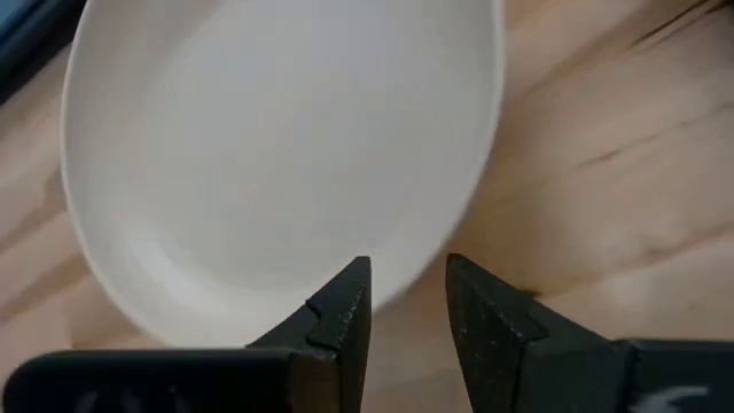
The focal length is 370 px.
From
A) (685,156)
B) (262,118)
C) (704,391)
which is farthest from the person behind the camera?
(262,118)

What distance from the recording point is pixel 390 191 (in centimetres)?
14.7

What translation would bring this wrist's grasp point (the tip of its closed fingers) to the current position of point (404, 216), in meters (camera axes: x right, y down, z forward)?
(0.001, -0.015, 0.035)

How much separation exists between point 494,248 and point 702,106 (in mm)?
75

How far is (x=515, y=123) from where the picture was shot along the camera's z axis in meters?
0.13

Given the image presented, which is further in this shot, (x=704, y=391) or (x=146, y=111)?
(x=146, y=111)

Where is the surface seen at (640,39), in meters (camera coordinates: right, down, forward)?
(0.085, -0.054, 0.119)

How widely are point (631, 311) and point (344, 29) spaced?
0.15 m

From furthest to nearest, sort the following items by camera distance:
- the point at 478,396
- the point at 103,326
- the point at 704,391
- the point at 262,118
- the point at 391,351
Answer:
the point at 103,326, the point at 262,118, the point at 391,351, the point at 478,396, the point at 704,391

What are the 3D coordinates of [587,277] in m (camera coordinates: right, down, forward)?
(0.069, 0.022, 0.120)

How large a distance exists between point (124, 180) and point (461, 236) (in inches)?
6.34

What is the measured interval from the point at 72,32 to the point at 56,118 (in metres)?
0.05

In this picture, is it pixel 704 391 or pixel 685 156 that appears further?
pixel 685 156

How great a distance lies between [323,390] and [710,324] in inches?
4.73

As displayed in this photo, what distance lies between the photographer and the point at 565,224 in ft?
0.41

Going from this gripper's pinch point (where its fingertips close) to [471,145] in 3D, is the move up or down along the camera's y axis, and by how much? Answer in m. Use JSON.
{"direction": "up", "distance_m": 0.040}

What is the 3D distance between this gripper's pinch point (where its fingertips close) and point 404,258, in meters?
0.02

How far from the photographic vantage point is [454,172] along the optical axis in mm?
131

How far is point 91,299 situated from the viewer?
0.21 meters

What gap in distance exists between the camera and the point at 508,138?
13.2cm

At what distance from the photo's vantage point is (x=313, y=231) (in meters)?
0.16

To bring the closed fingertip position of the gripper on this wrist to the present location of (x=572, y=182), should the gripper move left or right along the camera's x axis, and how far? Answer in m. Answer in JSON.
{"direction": "right", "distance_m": 0.055}

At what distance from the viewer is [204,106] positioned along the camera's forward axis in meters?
0.19

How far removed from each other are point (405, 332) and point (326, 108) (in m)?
0.10

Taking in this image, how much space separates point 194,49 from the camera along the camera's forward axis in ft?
0.61

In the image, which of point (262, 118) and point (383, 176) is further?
point (262, 118)

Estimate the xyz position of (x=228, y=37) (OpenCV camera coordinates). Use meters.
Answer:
(-0.072, -0.084, 0.182)
